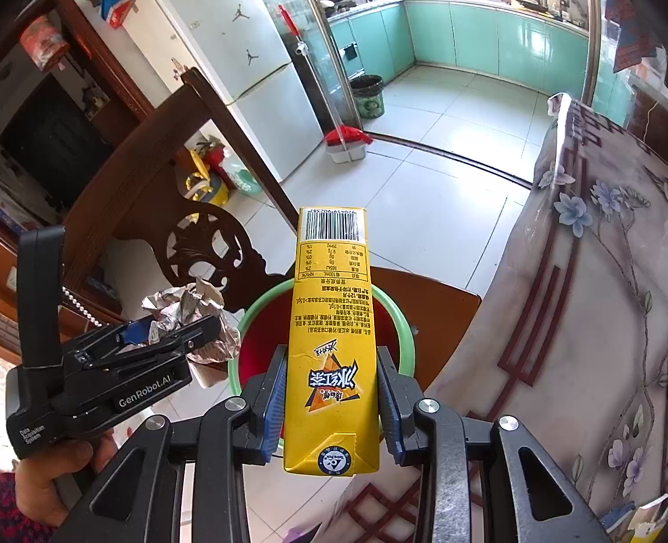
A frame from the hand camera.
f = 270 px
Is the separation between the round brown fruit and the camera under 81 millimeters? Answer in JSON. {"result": null}
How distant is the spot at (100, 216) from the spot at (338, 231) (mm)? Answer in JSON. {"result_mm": 371}
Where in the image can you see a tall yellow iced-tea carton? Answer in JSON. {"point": [331, 334]}
